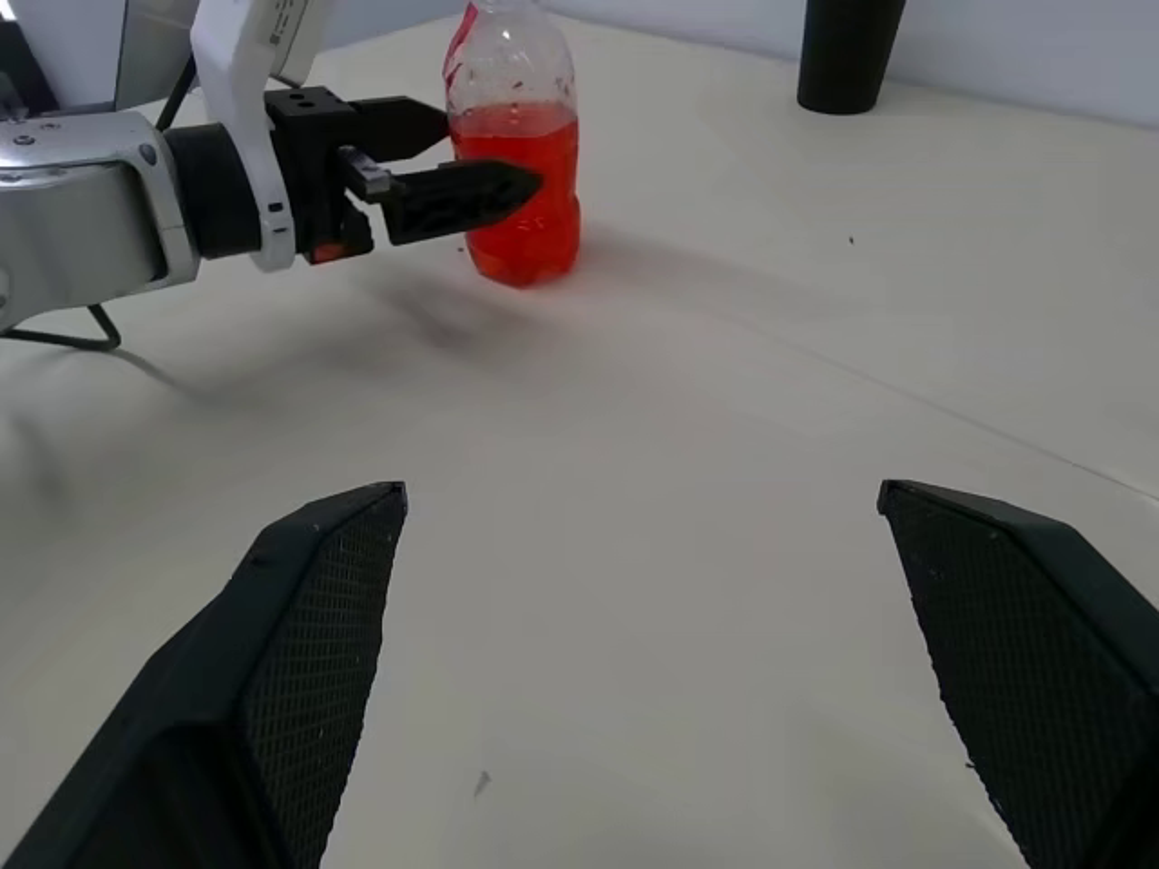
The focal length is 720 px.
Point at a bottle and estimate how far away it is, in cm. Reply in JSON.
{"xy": [509, 73], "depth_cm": 30.7}
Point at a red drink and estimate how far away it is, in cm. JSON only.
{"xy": [533, 248], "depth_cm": 36.3}
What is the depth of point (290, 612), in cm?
6.6
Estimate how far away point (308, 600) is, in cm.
7.0
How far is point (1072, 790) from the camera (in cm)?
6.4
